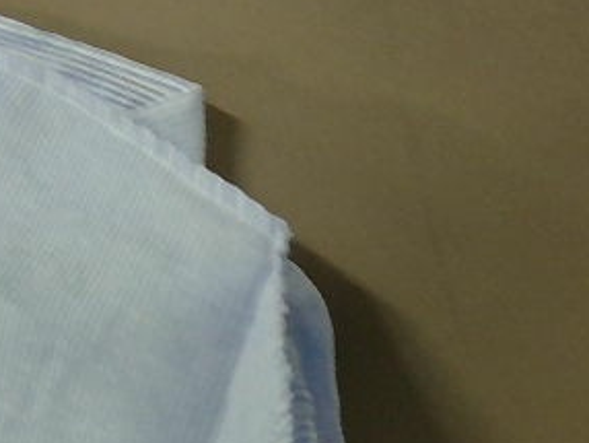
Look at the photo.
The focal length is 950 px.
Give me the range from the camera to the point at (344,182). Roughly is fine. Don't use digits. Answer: Twenty-seven centimetres
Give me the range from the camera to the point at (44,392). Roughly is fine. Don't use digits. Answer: Twenty-nine centimetres
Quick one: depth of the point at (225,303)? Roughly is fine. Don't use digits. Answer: Twenty-seven centimetres
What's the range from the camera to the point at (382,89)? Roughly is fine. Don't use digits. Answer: Twenty-seven centimetres
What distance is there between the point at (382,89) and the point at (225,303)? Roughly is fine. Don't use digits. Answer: Seven centimetres
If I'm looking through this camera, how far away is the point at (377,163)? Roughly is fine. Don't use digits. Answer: Twenty-seven centimetres
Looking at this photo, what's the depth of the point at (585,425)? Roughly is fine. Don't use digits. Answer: Twenty-five centimetres
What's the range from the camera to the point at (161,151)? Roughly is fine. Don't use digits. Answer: Twenty-eight centimetres
